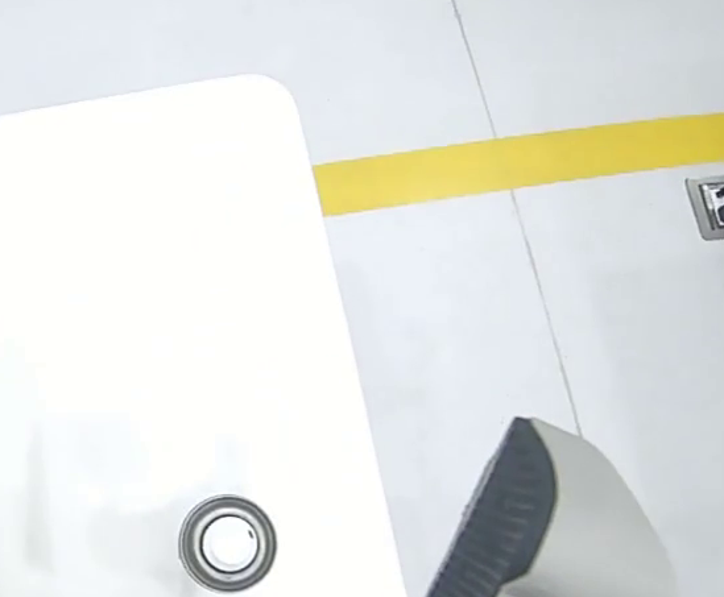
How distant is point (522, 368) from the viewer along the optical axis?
1.120 m

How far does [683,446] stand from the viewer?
3.739 feet

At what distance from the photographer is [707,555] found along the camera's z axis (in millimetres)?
1081

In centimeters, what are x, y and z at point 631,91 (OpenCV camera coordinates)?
(49.1, -38.1, 138.2)

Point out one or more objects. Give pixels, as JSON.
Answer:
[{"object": "small metal ring", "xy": [228, 544]}]

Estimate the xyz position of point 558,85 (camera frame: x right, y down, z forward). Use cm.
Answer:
(35.2, -39.1, 135.0)

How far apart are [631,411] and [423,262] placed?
1.352 ft

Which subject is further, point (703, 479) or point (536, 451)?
point (703, 479)

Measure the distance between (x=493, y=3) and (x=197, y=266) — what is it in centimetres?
118.8

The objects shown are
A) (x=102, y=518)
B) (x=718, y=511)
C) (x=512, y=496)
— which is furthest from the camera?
(x=718, y=511)

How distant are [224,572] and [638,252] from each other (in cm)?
114.1

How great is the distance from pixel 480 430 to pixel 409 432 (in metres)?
0.115

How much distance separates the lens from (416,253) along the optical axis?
115.4 centimetres

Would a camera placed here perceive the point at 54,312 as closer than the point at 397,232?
Yes

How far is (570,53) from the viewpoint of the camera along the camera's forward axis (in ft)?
4.541

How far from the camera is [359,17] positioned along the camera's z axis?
4.279ft

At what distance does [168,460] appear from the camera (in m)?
0.349

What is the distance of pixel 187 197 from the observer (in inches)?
15.87
